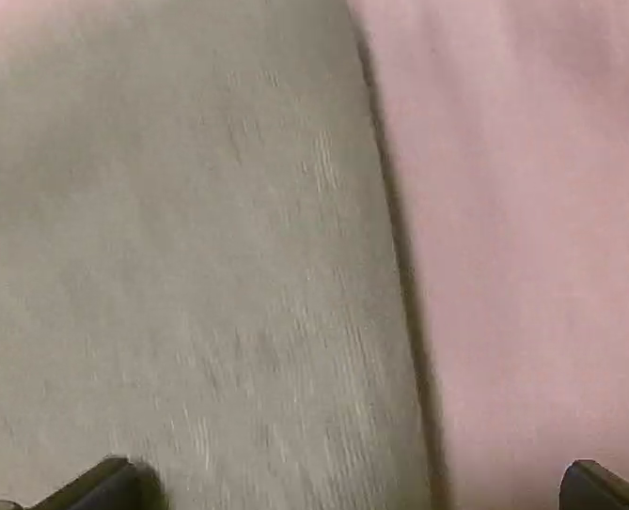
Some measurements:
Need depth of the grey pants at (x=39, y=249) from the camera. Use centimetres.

That's 19.5 centimetres.

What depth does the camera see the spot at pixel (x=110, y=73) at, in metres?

Maybe 0.231 metres.

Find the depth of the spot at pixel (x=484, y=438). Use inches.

The camera is 6.5 inches from the spot at pixel (x=484, y=438).

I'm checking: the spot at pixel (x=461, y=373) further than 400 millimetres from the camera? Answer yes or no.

no

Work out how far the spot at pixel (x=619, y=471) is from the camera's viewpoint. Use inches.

Estimated at 6.0 inches.

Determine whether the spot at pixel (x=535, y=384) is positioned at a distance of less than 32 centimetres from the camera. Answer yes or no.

yes

